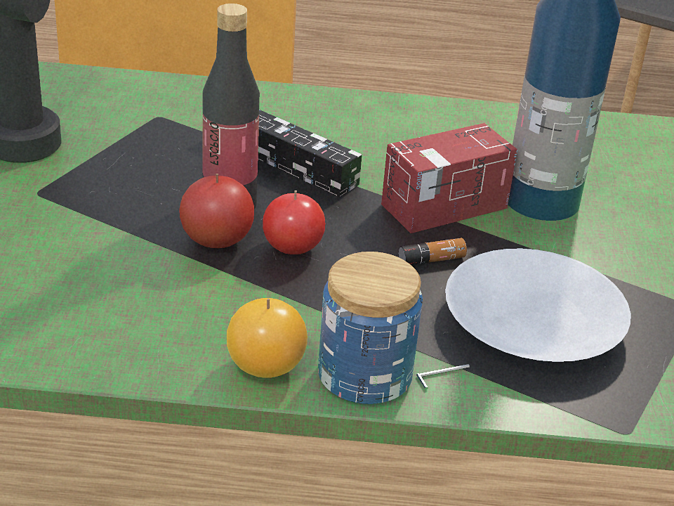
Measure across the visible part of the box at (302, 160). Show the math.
True size ≈ 5.5 cm
Opposite edges: (296, 176), (315, 133)
Size in the image = √((315 − 296)² + (176 − 133)²) = 47 px
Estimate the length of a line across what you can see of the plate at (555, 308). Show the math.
True size ≈ 18.1 cm
Opposite edges: (446, 286), (629, 323)
Size in the image = √((629 − 446)² + (323 − 286)²) = 187 px
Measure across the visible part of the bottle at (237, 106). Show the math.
True size ≈ 5.8 cm
Opposite edges: (202, 106), (258, 106)
Size in the image = 258 − 202 = 56 px
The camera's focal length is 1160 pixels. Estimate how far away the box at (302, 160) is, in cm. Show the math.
Distance = focal length × true size ÷ size in the image = 1160 × 5.5 ÷ 47 = 135.7 cm
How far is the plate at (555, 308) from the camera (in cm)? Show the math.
Distance = focal length × true size ÷ size in the image = 1160 × 18.1 ÷ 187 = 112.3 cm
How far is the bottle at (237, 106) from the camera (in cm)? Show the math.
Distance = focal length × true size ÷ size in the image = 1160 × 5.8 ÷ 56 = 120.1 cm
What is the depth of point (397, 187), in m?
1.275
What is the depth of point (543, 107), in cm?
124.1
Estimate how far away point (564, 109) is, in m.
1.233
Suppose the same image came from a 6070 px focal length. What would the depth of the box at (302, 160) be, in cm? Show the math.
Distance = focal length × true size ÷ size in the image = 6070 × 5.5 ÷ 47 = 710.3 cm
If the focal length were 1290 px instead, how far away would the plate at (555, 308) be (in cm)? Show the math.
Distance = focal length × true size ÷ size in the image = 1290 × 18.1 ÷ 187 = 124.9 cm
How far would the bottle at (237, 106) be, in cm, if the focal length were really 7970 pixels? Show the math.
Distance = focal length × true size ÷ size in the image = 7970 × 5.8 ÷ 56 = 825.5 cm
